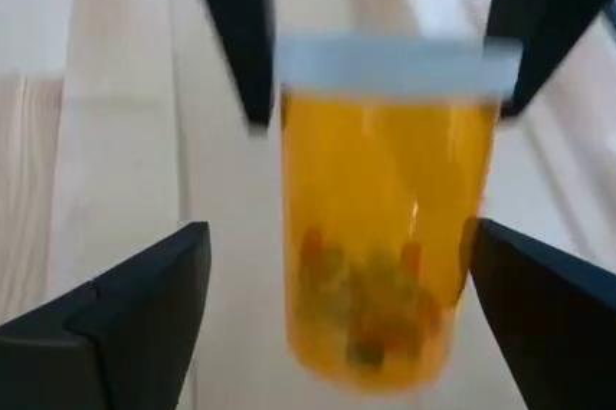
The horizontal offset in the image from the tool tip to the orange bottle at pixel (393, 98) is 0.4 cm to the right.
